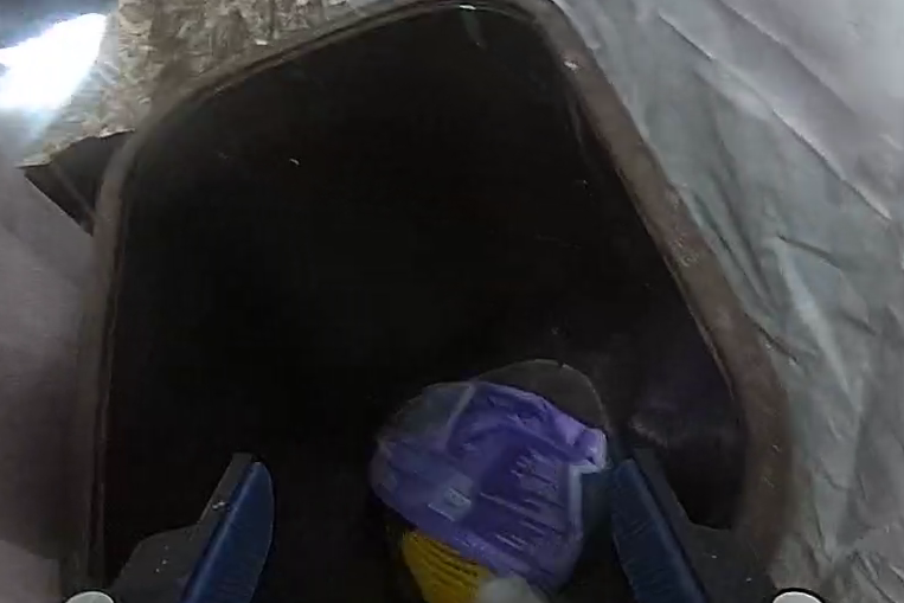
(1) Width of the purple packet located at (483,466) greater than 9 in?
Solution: no
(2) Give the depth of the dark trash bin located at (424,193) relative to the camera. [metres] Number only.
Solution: 0.396
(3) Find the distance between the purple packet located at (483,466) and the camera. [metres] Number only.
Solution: 0.453
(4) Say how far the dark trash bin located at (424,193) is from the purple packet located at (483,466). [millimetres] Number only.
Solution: 178
